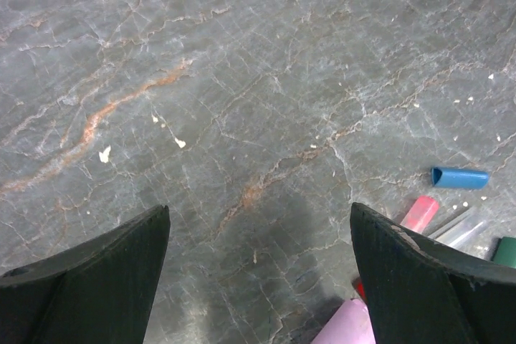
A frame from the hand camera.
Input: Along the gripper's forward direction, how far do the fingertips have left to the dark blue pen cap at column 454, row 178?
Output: About 3.6 centimetres
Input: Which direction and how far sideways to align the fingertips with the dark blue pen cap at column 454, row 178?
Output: Right 11.9 centimetres
